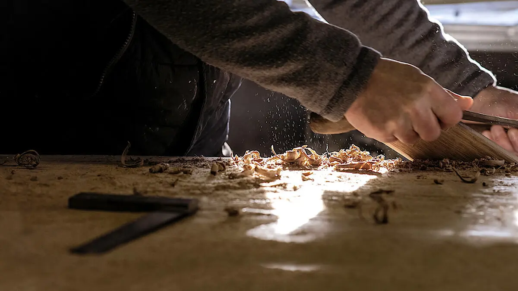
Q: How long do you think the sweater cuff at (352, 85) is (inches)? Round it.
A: close to 4 in
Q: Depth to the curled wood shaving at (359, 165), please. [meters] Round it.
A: That's 0.93 m.
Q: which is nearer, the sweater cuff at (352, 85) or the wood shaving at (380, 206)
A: The wood shaving is in front.
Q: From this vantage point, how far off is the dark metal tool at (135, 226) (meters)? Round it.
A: Somewhere near 0.59 m.
